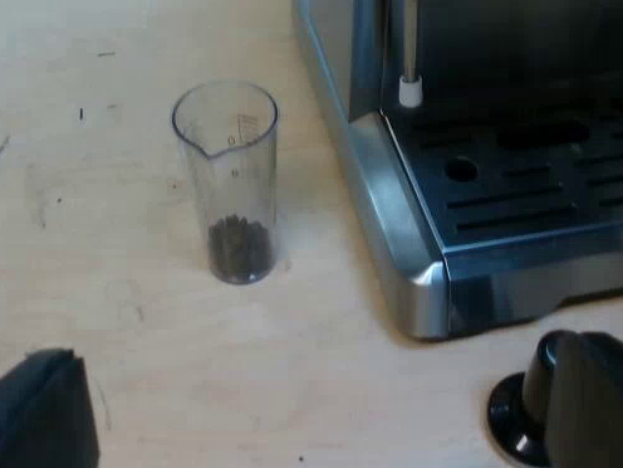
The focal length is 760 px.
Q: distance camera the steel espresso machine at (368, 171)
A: 430 mm
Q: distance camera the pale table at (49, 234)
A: 466 mm
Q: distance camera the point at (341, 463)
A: 372 mm
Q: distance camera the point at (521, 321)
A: 426 mm
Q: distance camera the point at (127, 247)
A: 460 mm
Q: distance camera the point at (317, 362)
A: 409 mm
